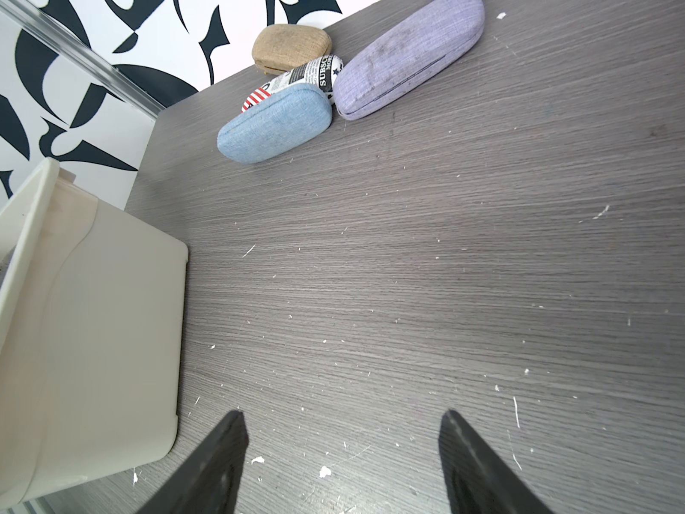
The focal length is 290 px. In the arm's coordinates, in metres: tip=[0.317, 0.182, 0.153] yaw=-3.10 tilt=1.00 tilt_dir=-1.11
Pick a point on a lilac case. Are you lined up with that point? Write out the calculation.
Lilac case: at (414, 50)
Going straight down, the gripper lands at: (451, 409)
Gap right in the picture ≈ 0.015 m (as if seen from straight overhead; perspective puts the point's pixel left of the landing spot)
Gap up in the picture ≈ 0.292 m
Picture right, in the arm's axes = (cos(yaw), sin(yaw)) = (cos(-3.10), sin(-3.10)) = (-0.999, -0.042)
Picture up, in the arm's axes = (-sin(yaw), cos(yaw)) = (0.042, -0.999)
Move = gap right * picture right + gap up * picture up = 0.015 * (-0.999, -0.042) + 0.292 * (0.042, -0.999) = (-0.003, -0.292) m
Goal = tip + move = (0.317, 0.182) + (-0.003, -0.292) = (0.314, -0.110) m
Distance to move = sqrt((-0.003)^2 + (-0.292)^2) = 0.292 m
Lined up (within 0.02 m)? 0.292 >= 0.02, so no
